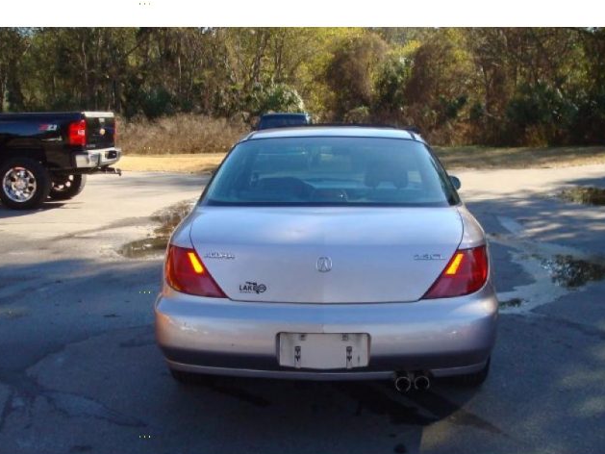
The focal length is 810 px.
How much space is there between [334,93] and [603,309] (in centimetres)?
3538

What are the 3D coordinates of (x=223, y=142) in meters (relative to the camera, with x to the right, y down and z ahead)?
(-2.82, -3.01, 29.25)

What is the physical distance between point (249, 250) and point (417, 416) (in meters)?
1.33

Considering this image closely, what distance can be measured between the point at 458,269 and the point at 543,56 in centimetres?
3110

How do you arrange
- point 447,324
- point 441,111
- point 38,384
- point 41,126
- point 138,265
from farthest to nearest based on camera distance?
point 441,111, point 41,126, point 138,265, point 38,384, point 447,324

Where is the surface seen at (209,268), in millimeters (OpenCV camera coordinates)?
(-476, 214, 4169)

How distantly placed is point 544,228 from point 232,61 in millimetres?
25766

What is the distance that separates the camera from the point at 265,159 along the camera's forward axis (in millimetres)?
5288

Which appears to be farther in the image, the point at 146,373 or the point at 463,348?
the point at 146,373

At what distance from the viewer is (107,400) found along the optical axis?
472 cm

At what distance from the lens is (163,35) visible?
34590 millimetres

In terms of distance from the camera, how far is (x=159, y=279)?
784 cm

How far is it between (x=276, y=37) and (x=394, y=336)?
38581 millimetres

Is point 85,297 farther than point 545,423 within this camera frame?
Yes

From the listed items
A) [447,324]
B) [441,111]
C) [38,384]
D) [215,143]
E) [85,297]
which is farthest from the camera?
[441,111]

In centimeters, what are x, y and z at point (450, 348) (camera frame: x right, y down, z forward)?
(73, 60, 398)

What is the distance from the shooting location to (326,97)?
4228 centimetres

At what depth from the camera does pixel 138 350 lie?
18.5 ft

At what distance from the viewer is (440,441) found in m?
4.08

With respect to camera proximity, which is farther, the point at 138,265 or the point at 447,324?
the point at 138,265

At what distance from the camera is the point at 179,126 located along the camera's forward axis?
2937cm

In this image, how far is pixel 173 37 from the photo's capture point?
34320 millimetres

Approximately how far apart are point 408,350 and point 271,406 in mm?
1068
